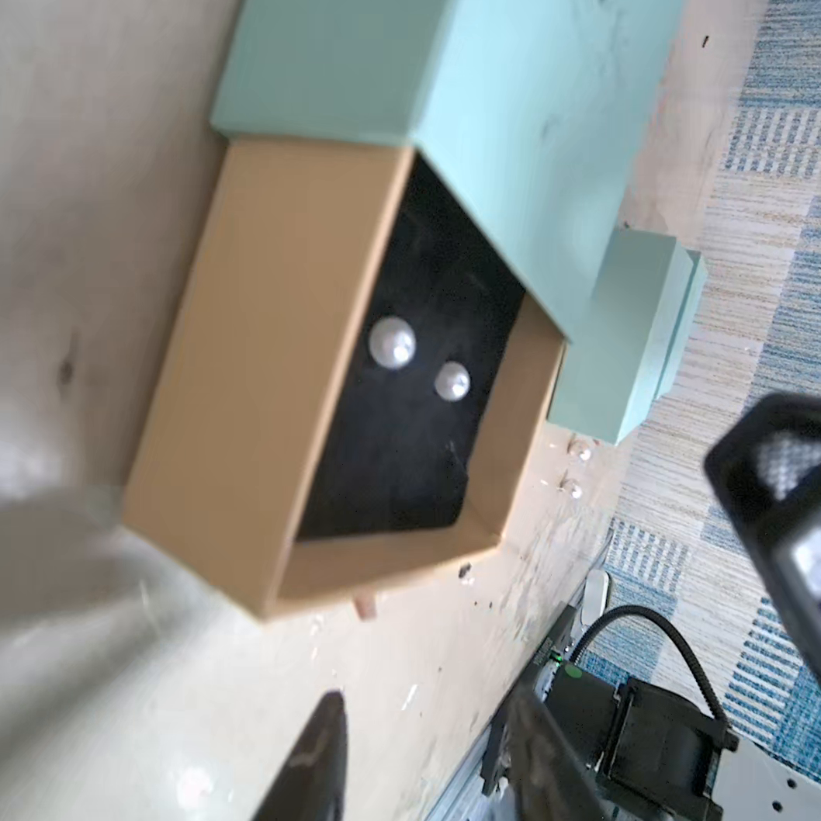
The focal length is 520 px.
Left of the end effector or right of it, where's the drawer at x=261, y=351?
Going by the photo, left.
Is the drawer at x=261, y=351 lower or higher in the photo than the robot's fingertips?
In the photo, the drawer at x=261, y=351 appears higher than the robot's fingertips.
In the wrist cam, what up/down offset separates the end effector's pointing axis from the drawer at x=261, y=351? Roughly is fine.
Jog 66 mm up.
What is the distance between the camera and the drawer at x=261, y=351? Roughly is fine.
That's 64 mm.
